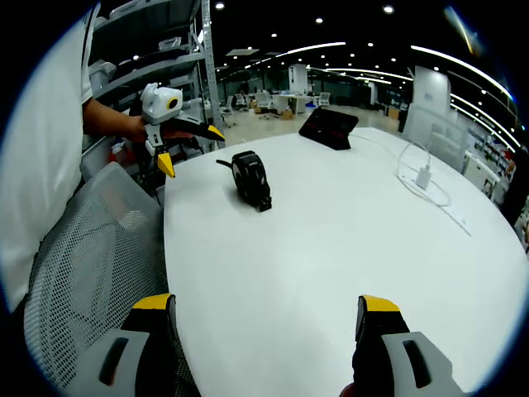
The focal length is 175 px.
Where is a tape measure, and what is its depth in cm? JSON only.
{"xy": [252, 179], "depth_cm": 29.6}
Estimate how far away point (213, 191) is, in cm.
36.5
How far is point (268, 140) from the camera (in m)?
0.588
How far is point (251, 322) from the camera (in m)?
0.164
